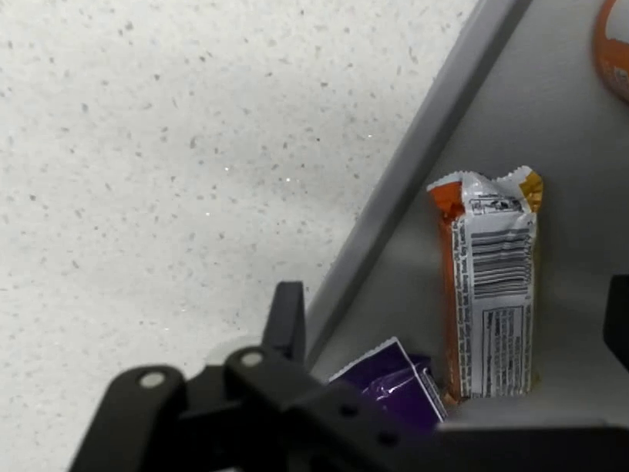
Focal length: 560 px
Q: Need depth of pixel (x=481, y=229) from the camera. Answer in a sentence.
A: The estimated depth of pixel (x=481, y=229) from the camera is 24.3 cm.
Q: Need depth of pixel (x=206, y=300) from the camera. Answer in a sentence.
A: The estimated depth of pixel (x=206, y=300) from the camera is 29.1 cm.
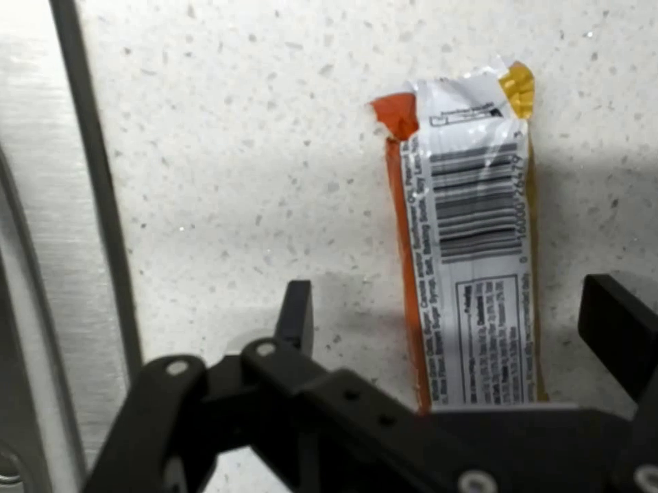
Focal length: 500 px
Q: Need depth of pixel (x=428, y=361) from the camera. Answer in a sentence.
A: The estimated depth of pixel (x=428, y=361) from the camera is 15.5 cm.
Q: Need depth of pixel (x=556, y=158) from the camera. Answer in a sentence.
A: The estimated depth of pixel (x=556, y=158) from the camera is 15.6 cm.
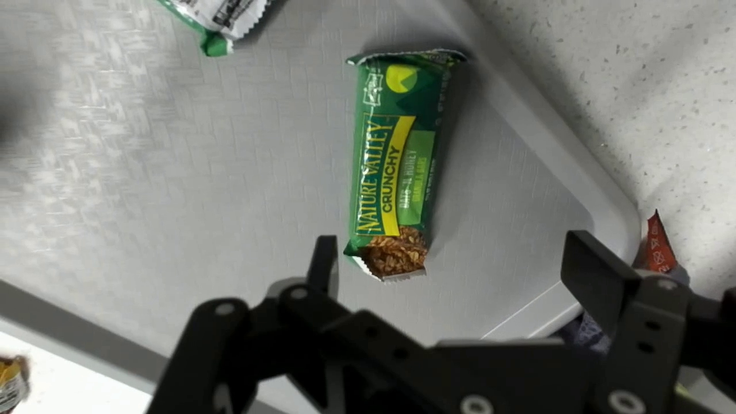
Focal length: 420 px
Q: Need depth of pixel (x=357, y=247) from the camera. Answer in a sentence.
A: The estimated depth of pixel (x=357, y=247) from the camera is 23.2 cm.
Q: Need depth of pixel (x=295, y=23) from the camera. Answer in a sentence.
A: The estimated depth of pixel (x=295, y=23) from the camera is 19.3 cm.
